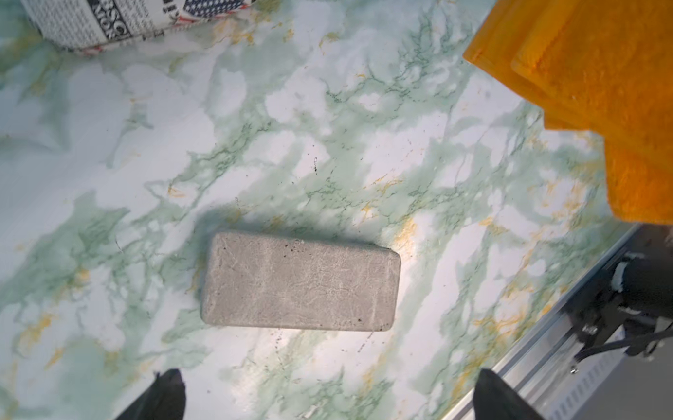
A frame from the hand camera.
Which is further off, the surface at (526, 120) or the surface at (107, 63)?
surface at (526, 120)
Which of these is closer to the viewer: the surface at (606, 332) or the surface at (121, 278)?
surface at (121, 278)
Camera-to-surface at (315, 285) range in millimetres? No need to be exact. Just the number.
263
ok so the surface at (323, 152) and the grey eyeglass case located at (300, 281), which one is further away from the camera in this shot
surface at (323, 152)
